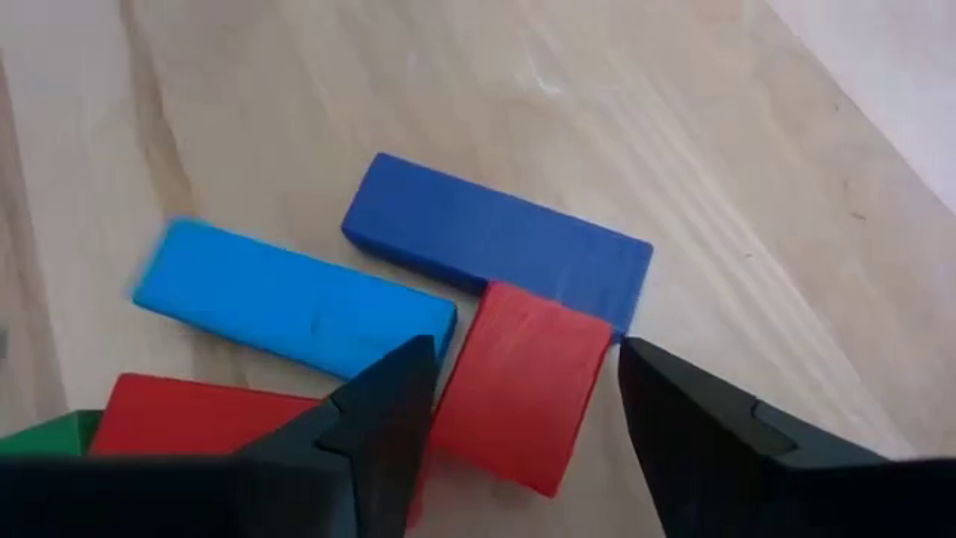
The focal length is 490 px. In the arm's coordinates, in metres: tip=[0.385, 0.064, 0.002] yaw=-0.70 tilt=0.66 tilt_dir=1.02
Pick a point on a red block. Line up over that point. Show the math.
Red block: at (510, 416)
Going straight down, the gripper lands at: (526, 353)
Error right in the image ≈ -0.003 m
Error up in the image ≈ -0.013 m
Image right, in the arm's axes = (cos(yaw), sin(yaw)) = (cos(-0.70), sin(-0.70)) = (0.765, -0.644)
Image up, in the arm's axes = (-sin(yaw), cos(yaw)) = (0.644, 0.765)
Move = error right · image right + error up · image up = -0.003 · (0.765, -0.644) + (-0.013) · (0.644, 0.765) = (-0.011, -0.008) m
New position = tip + move = (0.385, 0.064) + (-0.011, -0.008) = (0.374, 0.056) m
Length of the move = √((-0.011)² + (-0.008)²) = 0.014 m
Lined up already (within 0.02 m)? 0.014 < 0.02, so yes
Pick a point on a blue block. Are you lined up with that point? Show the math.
Blue block: at (287, 304)
Going straight down, the gripper lands at: (526, 353)
Error right in the image ≈ -0.053 m
Error up in the image ≈ 0.010 m
Image right, in the arm's axes = (cos(yaw), sin(yaw)) = (cos(-0.70), sin(-0.70)) = (0.765, -0.644)
Image up, in the arm's axes = (-sin(yaw), cos(yaw)) = (0.644, 0.765)
Move = error right · image right + error up · image up = -0.053 · (0.765, -0.644) + 0.010 · (0.644, 0.765) = (-0.034, 0.042) m
New position = tip + move = (0.385, 0.064) + (-0.034, 0.042) = (0.351, 0.106) m
Length of the move = √((-0.034)² + 0.042²) = 0.054 m
Lined up (within 0.02 m)? 0.054 ≥ 0.02, so no
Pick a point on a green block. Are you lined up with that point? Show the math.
Green block: at (61, 438)
Going straight down, the gripper lands at: (526, 353)
Error right in the image ≈ -0.100 m
Error up in the image ≈ -0.019 m
Image right, in the arm's axes = (cos(yaw), sin(yaw)) = (cos(-0.70), sin(-0.70)) = (0.765, -0.644)
Image up, in the arm's axes = (-sin(yaw), cos(yaw)) = (0.644, 0.765)
Move = error right · image right + error up · image up = -0.100 · (0.765, -0.644) + (-0.019) · (0.644, 0.765) = (-0.089, 0.050) m
New position = tip + move = (0.385, 0.064) + (-0.089, 0.050) = (0.296, 0.114) m
Length of the move = √((-0.089)² + 0.050²) = 0.102 m
Lined up (within 0.02 m)? 0.102 ≥ 0.02, so no
